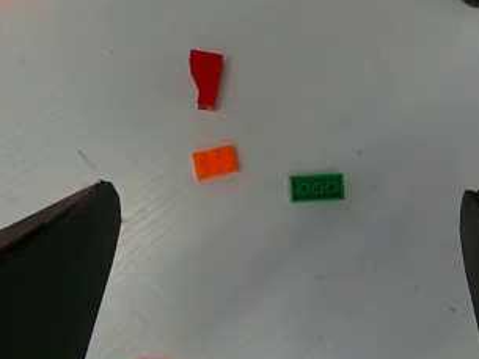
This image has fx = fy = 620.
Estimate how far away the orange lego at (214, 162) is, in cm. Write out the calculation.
True size ≈ 2.3 cm
Endpoints: (195, 166), (235, 158)
Size in pixels = √((235 - 195)² + (166 - 158)²) = 41 px
Distance = focal length · true size / size in pixels = 620 · 2.3 / 41 = 34.8 cm
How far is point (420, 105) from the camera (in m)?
0.389
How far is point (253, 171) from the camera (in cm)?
36.6
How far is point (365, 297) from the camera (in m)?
0.364
